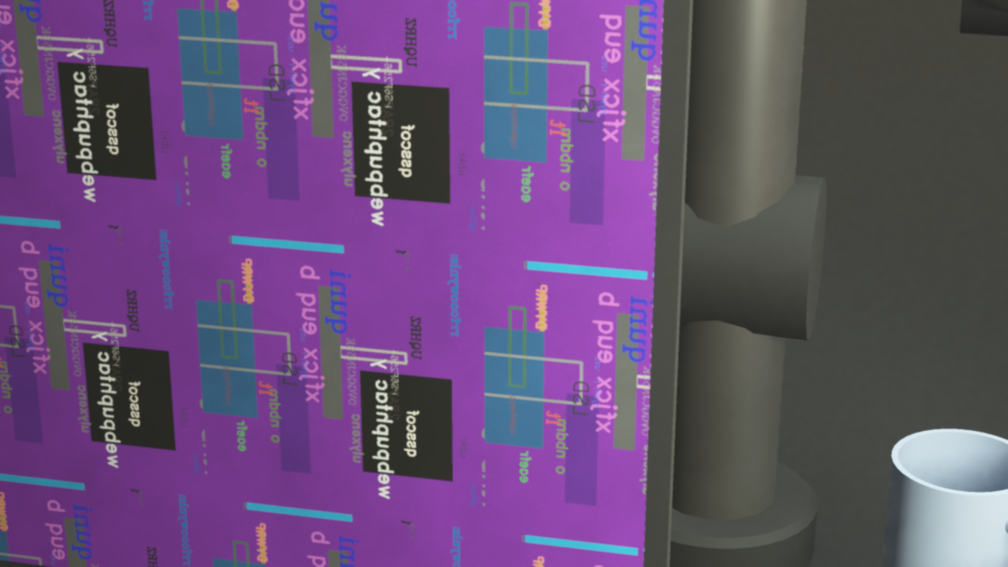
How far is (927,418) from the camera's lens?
117.7cm

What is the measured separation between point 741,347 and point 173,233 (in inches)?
13.84

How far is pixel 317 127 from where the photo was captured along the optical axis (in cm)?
67.2

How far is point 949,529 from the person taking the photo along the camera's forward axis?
0.897 m

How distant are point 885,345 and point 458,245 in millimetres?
668

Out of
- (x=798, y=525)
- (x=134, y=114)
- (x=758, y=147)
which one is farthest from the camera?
(x=798, y=525)

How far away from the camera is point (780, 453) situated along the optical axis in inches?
44.57

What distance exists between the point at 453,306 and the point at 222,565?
15.7cm

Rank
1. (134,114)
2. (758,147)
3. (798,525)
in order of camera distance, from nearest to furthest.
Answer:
1. (134,114)
2. (758,147)
3. (798,525)

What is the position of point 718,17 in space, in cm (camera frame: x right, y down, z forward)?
(10.2, -12.6, 88.6)

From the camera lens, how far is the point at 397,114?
663mm

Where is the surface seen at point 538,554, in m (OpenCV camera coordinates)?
(0.013, 0.104, 0.717)

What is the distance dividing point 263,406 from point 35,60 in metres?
0.156

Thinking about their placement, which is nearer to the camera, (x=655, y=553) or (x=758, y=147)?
(x=655, y=553)

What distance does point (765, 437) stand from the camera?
97.7 cm

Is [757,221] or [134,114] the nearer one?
[134,114]

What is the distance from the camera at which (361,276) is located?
690 mm

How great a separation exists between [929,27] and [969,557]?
1.292 meters

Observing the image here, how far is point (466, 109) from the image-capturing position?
2.155 feet

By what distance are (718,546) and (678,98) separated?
1.271 feet

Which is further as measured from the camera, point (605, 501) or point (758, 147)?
point (758, 147)

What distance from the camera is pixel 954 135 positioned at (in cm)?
172.4

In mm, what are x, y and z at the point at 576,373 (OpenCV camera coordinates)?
(27, 33, 685)
